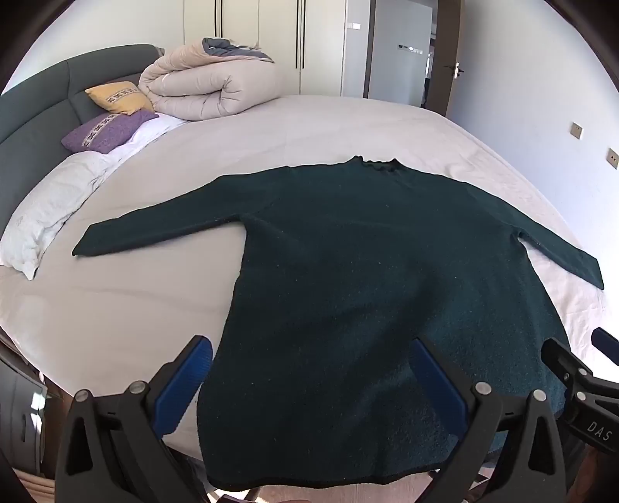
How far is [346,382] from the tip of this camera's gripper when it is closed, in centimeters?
8.2

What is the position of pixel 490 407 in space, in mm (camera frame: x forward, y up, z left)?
(51, -46, -59)

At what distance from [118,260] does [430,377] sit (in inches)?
15.97

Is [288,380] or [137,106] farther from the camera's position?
[137,106]

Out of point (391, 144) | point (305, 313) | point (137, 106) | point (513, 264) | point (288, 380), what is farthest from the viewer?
point (137, 106)

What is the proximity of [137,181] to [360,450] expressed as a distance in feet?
2.25

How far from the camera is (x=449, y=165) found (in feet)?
1.69

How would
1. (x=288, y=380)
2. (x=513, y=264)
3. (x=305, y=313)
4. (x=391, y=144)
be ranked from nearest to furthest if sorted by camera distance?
1. (x=288, y=380)
2. (x=305, y=313)
3. (x=513, y=264)
4. (x=391, y=144)

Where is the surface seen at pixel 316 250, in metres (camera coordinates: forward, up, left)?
(0.278, 0.019, -0.008)

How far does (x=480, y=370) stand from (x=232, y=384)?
0.23 meters

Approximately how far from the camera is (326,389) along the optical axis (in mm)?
174

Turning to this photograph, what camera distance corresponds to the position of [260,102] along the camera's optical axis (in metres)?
1.00

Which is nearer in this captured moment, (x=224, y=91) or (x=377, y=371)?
(x=377, y=371)

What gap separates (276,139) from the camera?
583 millimetres

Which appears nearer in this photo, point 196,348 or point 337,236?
point 196,348

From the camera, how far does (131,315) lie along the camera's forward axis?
22.2 cm

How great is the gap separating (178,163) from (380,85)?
3.11m

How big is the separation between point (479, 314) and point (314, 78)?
2.29 meters

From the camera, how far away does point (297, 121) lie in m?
0.72

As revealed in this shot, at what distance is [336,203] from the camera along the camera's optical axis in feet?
1.12

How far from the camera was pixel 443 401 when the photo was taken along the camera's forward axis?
0.232ft

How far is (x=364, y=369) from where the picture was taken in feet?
0.61

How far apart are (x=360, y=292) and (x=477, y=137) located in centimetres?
214.5

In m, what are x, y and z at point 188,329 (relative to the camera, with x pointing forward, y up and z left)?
(0.217, -0.065, 0.124)

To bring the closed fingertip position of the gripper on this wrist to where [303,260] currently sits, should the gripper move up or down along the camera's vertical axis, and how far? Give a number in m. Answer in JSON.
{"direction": "up", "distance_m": 0.042}

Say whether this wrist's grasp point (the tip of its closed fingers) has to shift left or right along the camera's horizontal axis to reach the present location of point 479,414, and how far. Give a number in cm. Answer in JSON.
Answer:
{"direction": "right", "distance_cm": 5.4}

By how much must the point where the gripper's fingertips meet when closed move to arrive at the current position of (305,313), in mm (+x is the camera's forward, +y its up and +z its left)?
(93, -9, 4)
